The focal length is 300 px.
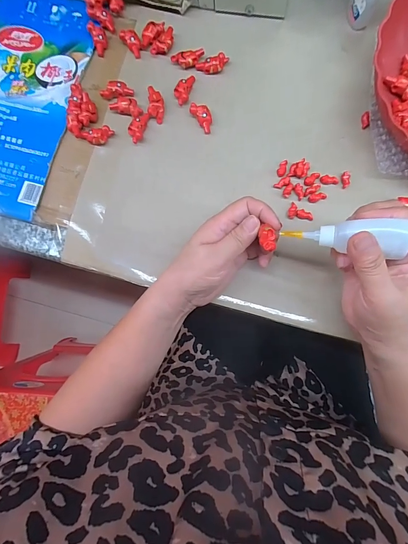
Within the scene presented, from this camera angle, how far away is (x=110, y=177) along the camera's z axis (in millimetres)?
349

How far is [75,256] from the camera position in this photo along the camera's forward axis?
1.129 ft

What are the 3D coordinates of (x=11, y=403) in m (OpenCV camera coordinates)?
(-0.368, 0.251, 0.577)

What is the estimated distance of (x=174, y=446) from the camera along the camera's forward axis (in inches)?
8.36

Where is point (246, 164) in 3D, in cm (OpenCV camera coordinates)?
(4.8, -12.1, 34.2)

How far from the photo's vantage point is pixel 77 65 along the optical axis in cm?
36.9

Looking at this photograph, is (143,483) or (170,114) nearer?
(143,483)

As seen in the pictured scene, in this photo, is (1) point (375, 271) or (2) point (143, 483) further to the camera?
(1) point (375, 271)

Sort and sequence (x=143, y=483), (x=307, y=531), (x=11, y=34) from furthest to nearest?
(x=11, y=34) > (x=143, y=483) > (x=307, y=531)

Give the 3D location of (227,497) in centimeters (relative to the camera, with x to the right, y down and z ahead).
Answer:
(1.4, 13.3, 17.8)

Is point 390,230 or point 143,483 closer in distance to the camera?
point 143,483

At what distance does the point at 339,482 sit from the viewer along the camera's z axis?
0.19m

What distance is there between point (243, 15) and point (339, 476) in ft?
1.58

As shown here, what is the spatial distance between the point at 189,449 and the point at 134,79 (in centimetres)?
39.7

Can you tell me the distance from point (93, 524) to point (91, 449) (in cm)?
6.0

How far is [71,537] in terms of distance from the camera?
159 mm

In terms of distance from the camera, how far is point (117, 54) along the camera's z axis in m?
0.38

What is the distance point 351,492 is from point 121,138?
385mm

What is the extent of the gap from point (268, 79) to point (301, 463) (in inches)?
15.32

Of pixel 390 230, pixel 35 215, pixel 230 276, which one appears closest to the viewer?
pixel 390 230

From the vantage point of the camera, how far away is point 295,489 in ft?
0.61

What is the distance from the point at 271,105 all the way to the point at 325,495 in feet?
1.22

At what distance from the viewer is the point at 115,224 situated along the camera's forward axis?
34.0 centimetres
